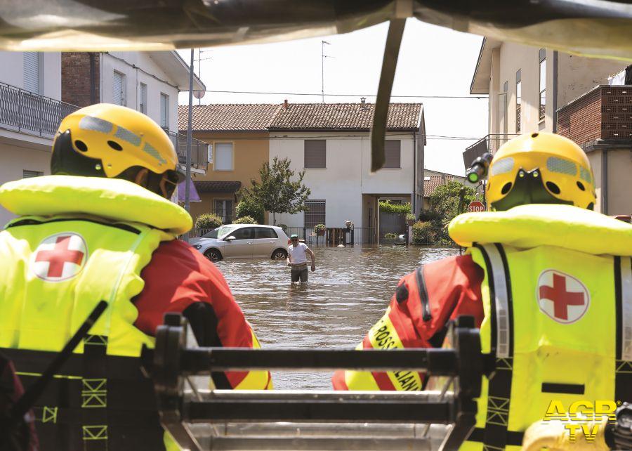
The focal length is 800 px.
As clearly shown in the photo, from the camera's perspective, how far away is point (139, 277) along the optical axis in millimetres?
2455

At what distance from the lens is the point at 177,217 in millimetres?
2627

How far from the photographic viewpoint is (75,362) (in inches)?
94.3

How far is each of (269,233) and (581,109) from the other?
12.5m

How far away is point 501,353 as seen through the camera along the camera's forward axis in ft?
7.99

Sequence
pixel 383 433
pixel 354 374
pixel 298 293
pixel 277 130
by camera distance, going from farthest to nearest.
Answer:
pixel 277 130 > pixel 298 293 > pixel 354 374 > pixel 383 433

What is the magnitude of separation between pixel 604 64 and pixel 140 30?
21.2 m

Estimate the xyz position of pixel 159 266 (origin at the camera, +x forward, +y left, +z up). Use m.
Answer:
(2.58, 0.51, -0.13)

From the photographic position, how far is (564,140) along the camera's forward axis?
3049mm

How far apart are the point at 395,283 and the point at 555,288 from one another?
16794 mm

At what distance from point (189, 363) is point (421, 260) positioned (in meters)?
26.8

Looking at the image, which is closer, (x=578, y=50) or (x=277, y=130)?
(x=578, y=50)

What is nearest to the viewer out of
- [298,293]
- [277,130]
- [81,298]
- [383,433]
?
[383,433]

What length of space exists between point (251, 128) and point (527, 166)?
44.9m

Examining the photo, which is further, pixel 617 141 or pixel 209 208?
pixel 209 208

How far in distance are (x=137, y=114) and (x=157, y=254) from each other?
2.34ft

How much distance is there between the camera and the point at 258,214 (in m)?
42.5

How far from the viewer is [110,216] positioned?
258 centimetres

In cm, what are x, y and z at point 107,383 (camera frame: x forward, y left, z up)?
(239, 62, -47)

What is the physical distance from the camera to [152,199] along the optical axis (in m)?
2.58

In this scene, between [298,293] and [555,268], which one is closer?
[555,268]

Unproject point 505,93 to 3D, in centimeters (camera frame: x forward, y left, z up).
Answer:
(2922, -697, 483)

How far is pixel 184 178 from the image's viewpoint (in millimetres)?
3246
